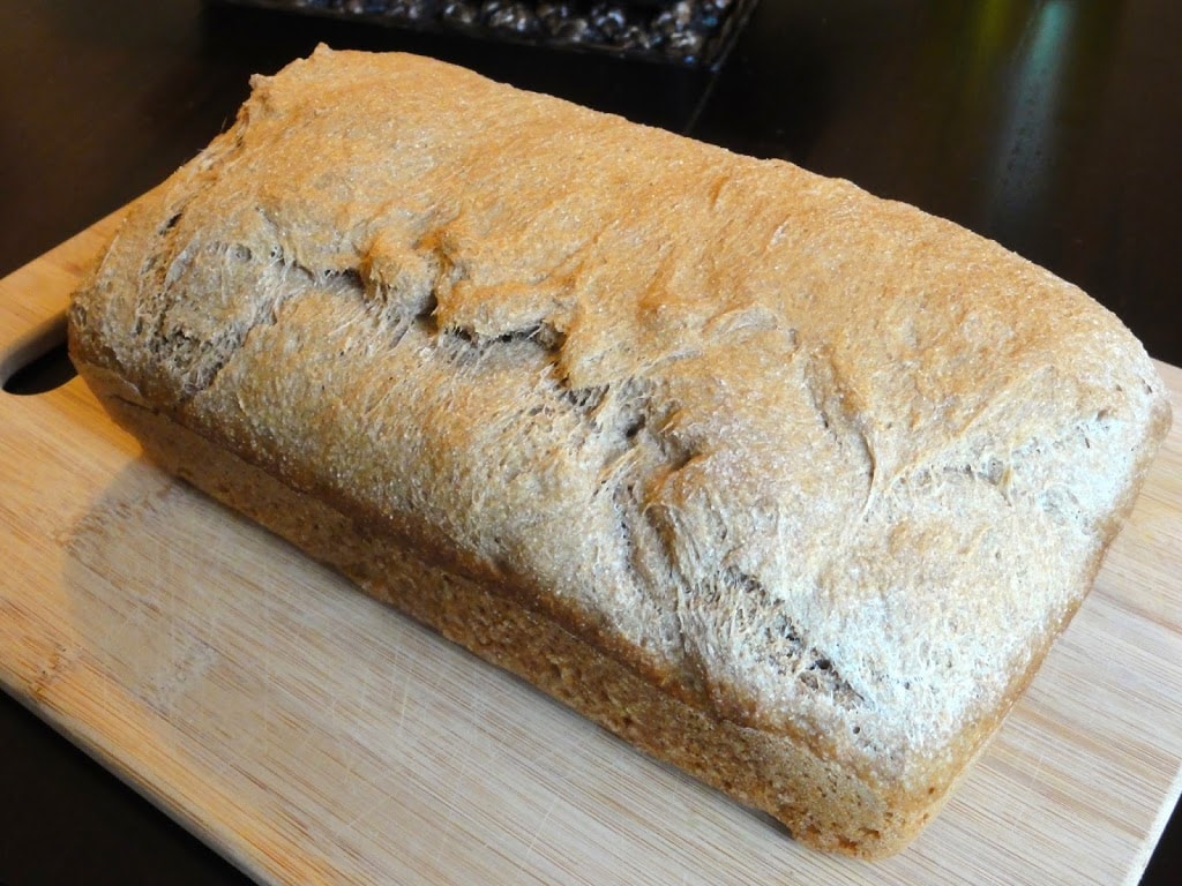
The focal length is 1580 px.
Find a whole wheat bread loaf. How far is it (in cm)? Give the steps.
Location: (633, 422)
Opposite edges: (128, 224), (1079, 595)
Size in the image = √((1079 - 128)² + (595 - 224)²) = 1021 px
Actual size ≈ 20.5 cm
Depth = focal length · actual size / size in the image = 1580 · 20.5 / 1021 = 31.7 cm
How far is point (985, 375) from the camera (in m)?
0.305
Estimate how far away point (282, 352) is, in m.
0.339
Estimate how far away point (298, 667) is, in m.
0.353
